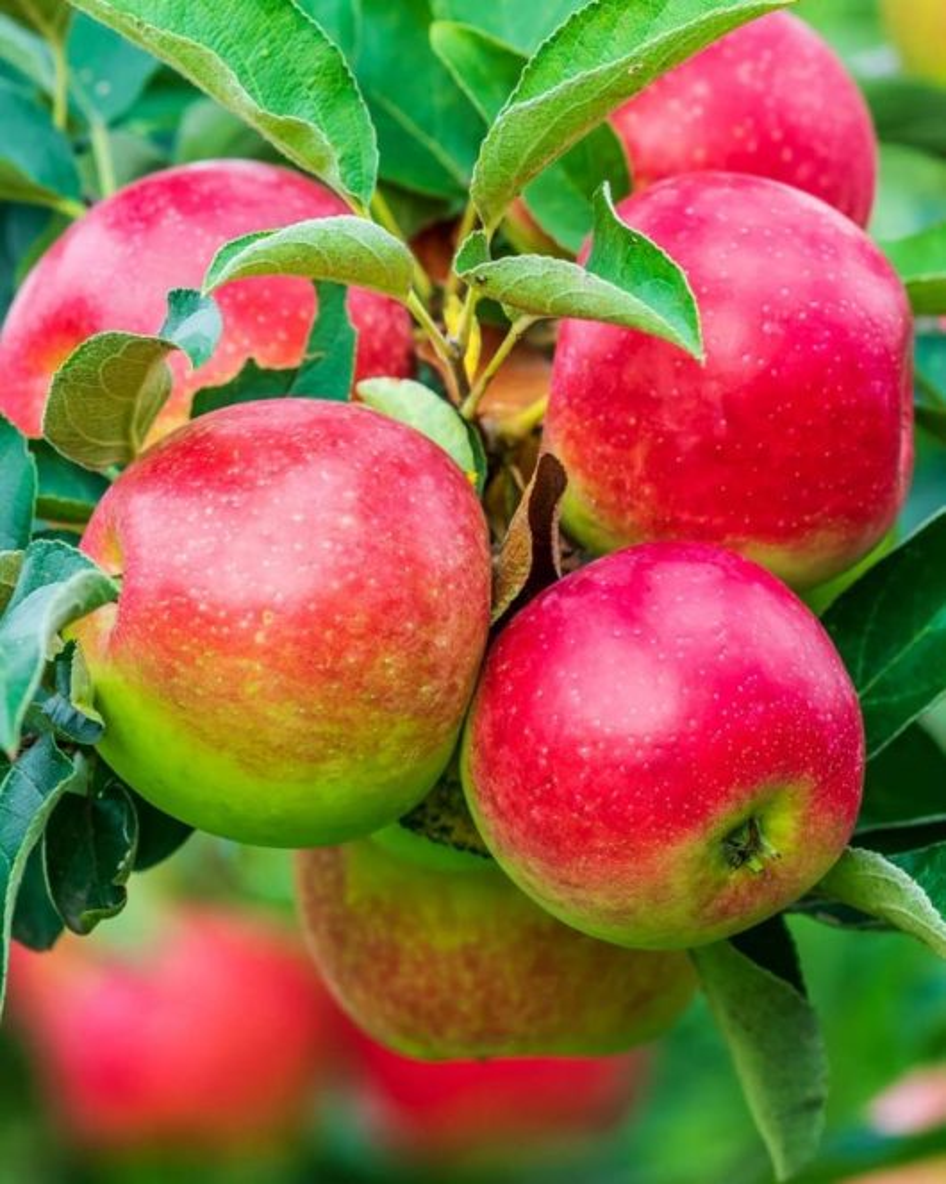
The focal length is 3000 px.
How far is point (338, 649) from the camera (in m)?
0.52
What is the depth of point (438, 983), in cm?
65.3
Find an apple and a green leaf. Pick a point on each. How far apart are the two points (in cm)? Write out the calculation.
Apple: at (286, 620), depth ≈ 51.3 cm
Green leaf: at (597, 284), depth ≈ 50.0 cm
Gap across the image ≈ 7.7 cm
Depth gap = 51.3 − 50.0 = 1.3 cm
Straight-line distance = √(gap across the image² + depth gap²) = √(7.7² + 1.3²) = 7.8 cm
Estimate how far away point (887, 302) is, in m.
0.57
